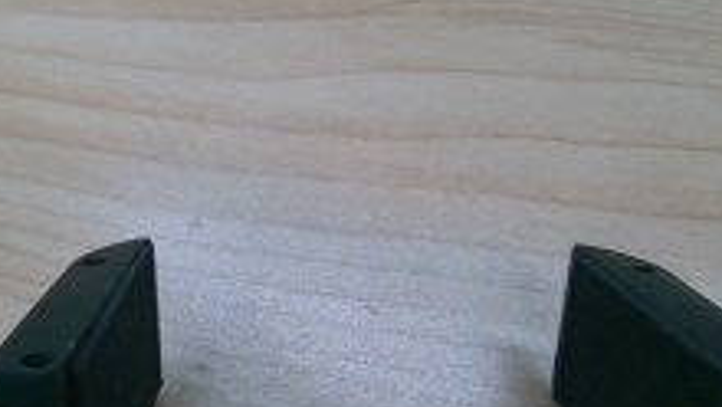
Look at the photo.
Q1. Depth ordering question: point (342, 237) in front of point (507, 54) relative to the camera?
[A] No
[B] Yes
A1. B

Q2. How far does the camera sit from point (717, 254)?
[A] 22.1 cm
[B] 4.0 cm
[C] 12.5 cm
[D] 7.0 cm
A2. C

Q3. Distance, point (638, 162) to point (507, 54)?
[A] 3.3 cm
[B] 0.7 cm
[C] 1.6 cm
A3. A

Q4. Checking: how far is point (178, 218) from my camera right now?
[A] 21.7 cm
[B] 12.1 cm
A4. B

